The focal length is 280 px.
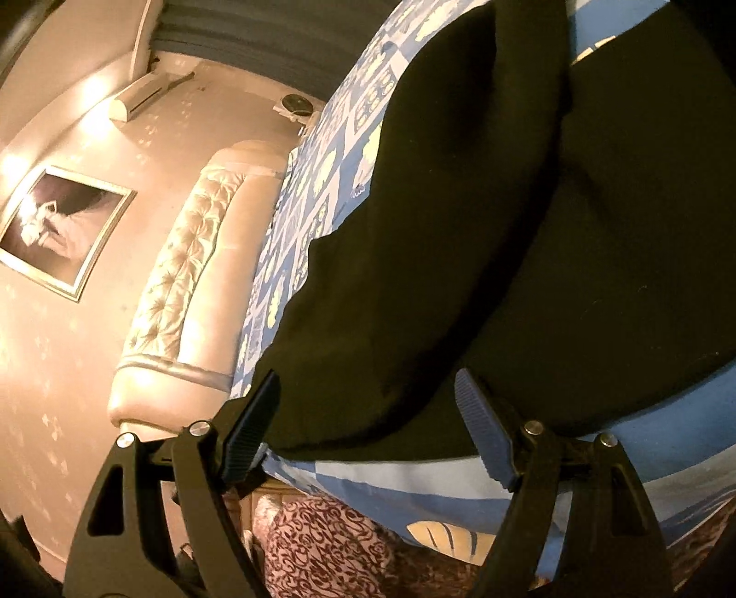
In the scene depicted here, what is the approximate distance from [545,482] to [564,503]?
0.043 metres

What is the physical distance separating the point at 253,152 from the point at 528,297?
6.464 ft

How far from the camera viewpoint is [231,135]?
1914 mm

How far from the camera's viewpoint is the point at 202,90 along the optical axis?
2.035 metres

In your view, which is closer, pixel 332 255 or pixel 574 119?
pixel 574 119

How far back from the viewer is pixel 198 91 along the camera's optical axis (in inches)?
79.00

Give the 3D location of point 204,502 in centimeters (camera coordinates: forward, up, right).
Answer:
(4.5, -4.7, -3.8)

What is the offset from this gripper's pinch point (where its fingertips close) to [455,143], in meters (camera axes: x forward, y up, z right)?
(0.005, 0.120, 0.046)

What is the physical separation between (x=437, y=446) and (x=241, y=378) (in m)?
0.907

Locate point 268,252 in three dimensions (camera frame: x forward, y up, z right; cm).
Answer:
(115.2, 19.2, -42.4)

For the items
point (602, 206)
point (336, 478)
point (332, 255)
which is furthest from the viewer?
point (332, 255)

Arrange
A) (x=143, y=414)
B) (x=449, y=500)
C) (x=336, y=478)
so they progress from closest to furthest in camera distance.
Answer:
(x=449, y=500) < (x=336, y=478) < (x=143, y=414)

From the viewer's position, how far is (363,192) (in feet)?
1.109

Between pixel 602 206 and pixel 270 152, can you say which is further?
pixel 270 152

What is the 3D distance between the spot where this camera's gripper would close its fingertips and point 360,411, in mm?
66

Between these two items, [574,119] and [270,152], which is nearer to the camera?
[574,119]

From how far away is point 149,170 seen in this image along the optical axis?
148.6 cm

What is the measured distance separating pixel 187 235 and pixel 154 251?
0.330 meters

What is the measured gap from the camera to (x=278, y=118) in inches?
87.45

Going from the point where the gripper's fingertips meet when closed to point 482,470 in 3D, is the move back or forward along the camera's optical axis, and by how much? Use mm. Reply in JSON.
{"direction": "back", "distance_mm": 26}

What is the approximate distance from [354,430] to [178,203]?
1.966 m

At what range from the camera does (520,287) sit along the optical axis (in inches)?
4.42

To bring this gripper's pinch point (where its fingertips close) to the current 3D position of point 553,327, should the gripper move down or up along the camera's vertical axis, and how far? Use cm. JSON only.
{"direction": "up", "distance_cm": 2.5}

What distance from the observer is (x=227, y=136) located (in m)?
1.890

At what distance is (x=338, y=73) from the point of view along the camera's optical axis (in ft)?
7.111

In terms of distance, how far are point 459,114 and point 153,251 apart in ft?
5.936

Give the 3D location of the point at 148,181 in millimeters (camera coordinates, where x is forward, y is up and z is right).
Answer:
(1456, 831, -1578)
